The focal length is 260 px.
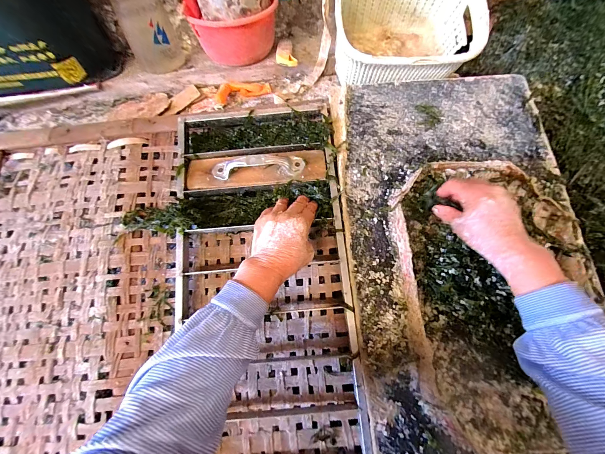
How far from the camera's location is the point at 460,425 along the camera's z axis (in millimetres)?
299

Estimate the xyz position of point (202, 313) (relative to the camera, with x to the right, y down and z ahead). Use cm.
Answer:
(-10.5, 9.1, 27.2)

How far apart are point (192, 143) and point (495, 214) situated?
458 millimetres

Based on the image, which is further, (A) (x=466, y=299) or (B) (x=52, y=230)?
(B) (x=52, y=230)

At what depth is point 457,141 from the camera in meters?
0.422

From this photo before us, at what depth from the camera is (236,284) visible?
0.300 metres

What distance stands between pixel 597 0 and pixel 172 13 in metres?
0.859

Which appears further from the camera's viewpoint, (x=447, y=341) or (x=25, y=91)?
(x=25, y=91)

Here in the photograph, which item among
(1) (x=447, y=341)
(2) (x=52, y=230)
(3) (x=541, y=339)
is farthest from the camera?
(2) (x=52, y=230)

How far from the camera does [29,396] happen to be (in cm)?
35.7

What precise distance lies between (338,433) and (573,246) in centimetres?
40.6

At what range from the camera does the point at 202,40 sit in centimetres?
49.8

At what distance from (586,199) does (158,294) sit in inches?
33.08

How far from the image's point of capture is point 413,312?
33.0 centimetres

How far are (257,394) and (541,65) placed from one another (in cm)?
79.1

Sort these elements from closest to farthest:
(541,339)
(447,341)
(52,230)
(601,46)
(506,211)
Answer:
(541,339)
(506,211)
(447,341)
(52,230)
(601,46)

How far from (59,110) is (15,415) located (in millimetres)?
558

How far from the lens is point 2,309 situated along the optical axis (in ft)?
1.291

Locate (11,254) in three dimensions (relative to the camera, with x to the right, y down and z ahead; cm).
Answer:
(-47.1, 4.4, 42.0)

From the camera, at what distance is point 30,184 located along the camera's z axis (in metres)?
0.460

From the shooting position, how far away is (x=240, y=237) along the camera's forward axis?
418 millimetres

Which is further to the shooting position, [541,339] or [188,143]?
[188,143]

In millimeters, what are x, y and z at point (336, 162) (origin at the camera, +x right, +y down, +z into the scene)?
(53, -102, 408)
